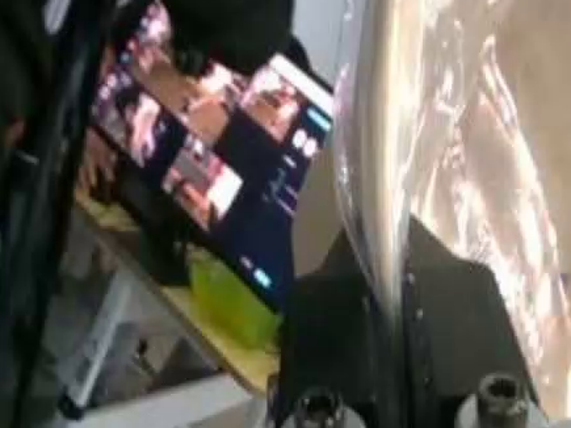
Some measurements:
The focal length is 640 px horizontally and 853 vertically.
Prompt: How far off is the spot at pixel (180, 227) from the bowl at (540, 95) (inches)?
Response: 45.5 in

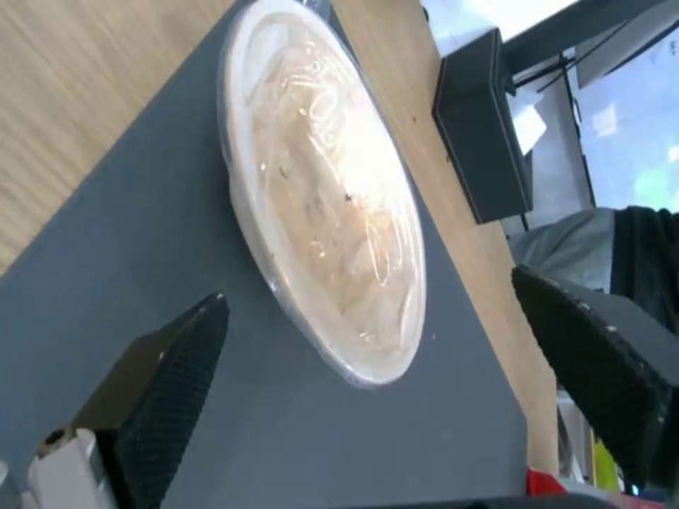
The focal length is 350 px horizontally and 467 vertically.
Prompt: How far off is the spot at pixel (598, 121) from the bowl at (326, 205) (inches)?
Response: 109.3 in

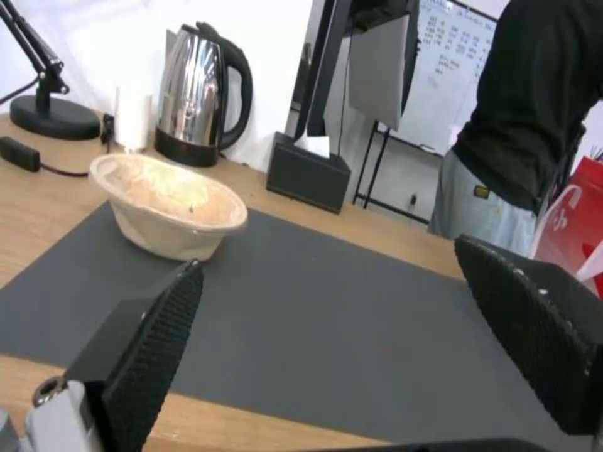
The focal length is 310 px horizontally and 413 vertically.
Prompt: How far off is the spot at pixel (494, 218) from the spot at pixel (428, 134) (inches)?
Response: 72.2 in

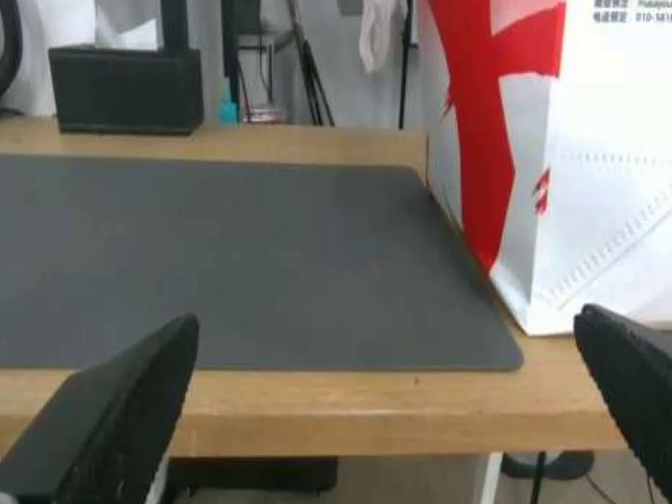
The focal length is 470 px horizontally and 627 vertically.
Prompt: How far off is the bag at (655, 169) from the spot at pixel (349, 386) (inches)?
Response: 8.3 in

